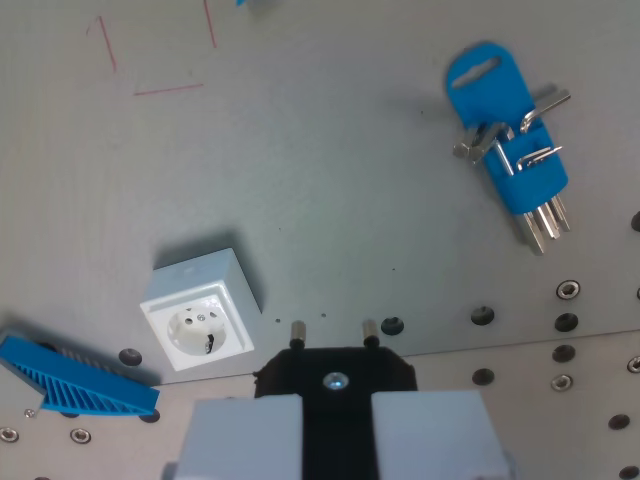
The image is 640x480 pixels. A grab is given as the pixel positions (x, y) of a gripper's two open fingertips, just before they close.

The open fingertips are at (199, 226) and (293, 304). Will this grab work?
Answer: No

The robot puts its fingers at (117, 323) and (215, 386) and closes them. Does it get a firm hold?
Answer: No

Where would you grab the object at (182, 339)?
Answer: [[156, 268], [262, 330]]

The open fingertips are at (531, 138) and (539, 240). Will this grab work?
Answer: No

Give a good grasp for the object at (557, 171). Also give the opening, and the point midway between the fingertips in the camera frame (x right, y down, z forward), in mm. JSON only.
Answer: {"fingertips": [[481, 199], [570, 135]], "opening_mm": 69, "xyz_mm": [136, -55, 408]}

